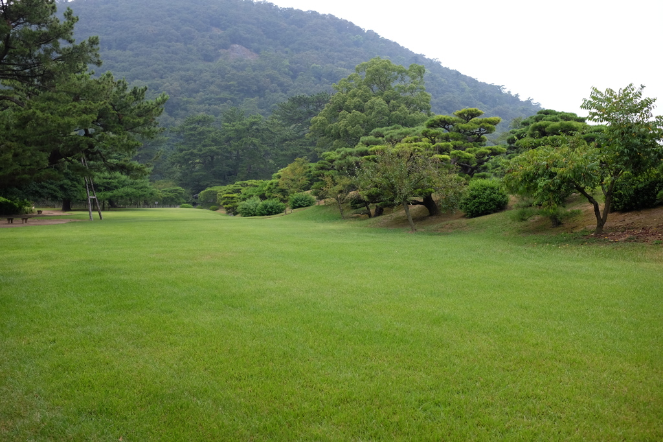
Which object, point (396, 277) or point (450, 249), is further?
point (450, 249)

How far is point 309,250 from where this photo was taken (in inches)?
475

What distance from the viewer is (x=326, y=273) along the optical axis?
8508 mm

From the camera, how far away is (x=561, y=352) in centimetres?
431

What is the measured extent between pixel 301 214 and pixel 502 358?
1142 inches

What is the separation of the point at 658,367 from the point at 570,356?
0.77m

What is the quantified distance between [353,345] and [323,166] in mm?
29148

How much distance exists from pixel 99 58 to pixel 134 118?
4100mm

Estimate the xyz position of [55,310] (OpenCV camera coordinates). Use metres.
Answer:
(-4.06, 1.31, 5.76)

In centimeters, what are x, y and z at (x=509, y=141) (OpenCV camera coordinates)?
(1297, -579, 2861)

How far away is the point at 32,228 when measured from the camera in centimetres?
1897

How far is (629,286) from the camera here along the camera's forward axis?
701 cm

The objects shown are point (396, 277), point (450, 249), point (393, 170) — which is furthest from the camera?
point (393, 170)

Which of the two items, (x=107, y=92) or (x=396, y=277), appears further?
(x=107, y=92)

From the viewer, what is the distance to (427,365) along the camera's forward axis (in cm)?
401

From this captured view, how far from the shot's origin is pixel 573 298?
6371mm

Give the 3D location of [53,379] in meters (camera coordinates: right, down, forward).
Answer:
(-2.65, 1.51, 3.73)

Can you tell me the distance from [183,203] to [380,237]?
55.3 m

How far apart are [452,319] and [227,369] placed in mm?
3081

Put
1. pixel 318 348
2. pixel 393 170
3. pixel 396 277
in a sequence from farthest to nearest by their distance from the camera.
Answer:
pixel 393 170 > pixel 396 277 > pixel 318 348

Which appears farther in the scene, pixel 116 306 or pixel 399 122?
pixel 399 122

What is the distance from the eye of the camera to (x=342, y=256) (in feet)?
35.5

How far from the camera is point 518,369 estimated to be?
12.9 feet
